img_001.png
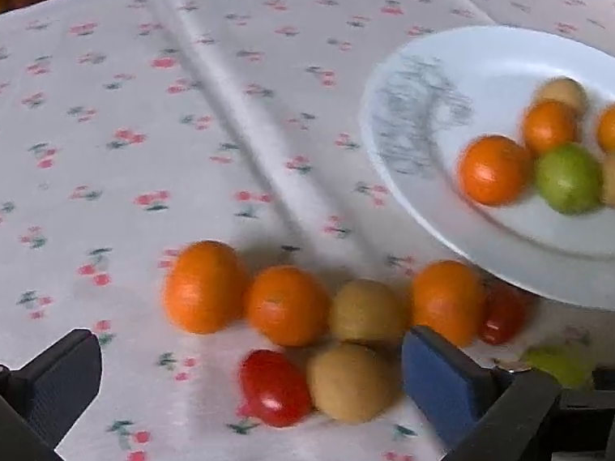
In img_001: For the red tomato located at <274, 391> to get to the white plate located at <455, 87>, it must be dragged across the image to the right.
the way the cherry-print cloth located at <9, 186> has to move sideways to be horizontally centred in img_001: right.
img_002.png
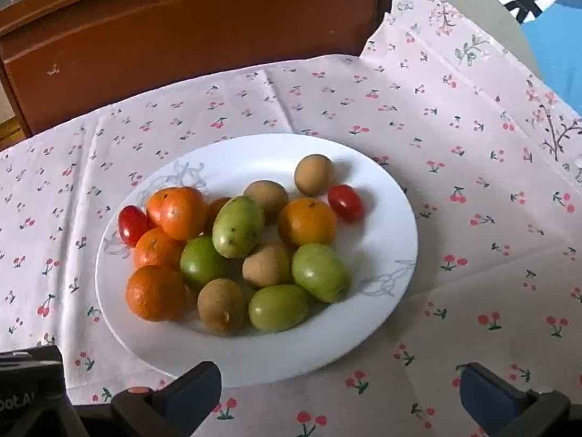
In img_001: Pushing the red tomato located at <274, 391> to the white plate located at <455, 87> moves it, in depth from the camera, farther
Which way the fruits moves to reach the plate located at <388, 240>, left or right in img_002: right.
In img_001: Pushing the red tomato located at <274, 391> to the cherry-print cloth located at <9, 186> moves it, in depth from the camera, farther
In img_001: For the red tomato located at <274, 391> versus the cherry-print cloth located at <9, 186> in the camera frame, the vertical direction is down.
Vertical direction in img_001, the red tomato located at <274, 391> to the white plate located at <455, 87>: up.
